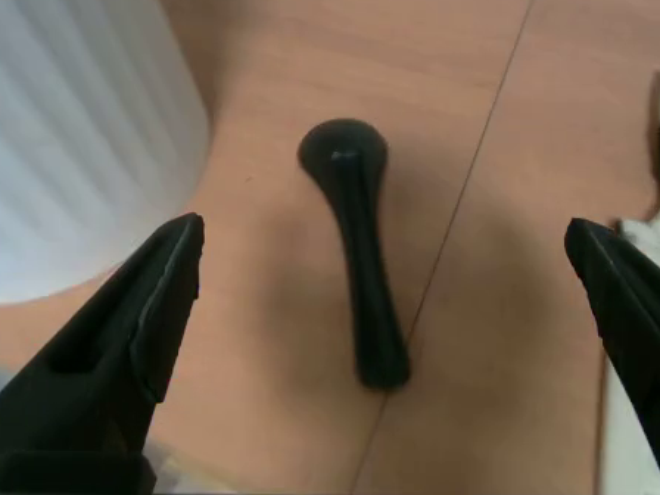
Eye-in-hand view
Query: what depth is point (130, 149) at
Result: 21 cm
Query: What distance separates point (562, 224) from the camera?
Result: 28 cm
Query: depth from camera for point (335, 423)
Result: 22 cm
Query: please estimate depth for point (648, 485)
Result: 20 cm
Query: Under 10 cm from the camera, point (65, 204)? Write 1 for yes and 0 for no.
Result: 0
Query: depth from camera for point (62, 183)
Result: 19 cm
